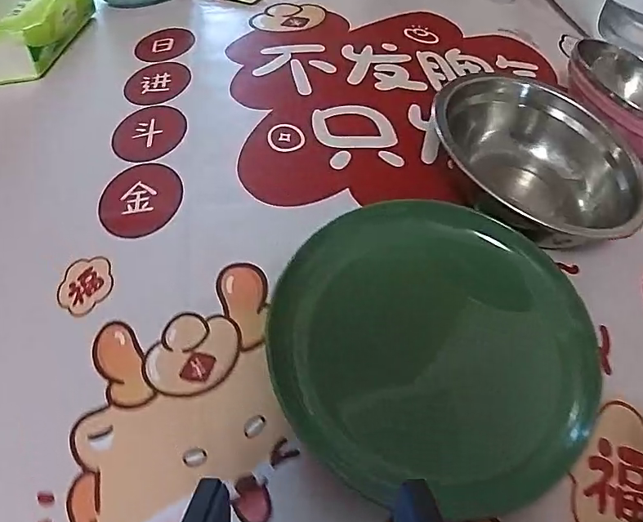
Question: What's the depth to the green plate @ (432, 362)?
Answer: around 10 inches

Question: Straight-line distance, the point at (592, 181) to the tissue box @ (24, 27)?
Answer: around 19 inches

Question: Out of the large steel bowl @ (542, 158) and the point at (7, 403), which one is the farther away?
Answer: the large steel bowl @ (542, 158)

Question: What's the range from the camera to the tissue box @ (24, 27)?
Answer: around 14 inches

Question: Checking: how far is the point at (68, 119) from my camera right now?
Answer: around 14 inches

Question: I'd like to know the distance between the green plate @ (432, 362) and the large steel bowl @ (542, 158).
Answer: around 8 inches

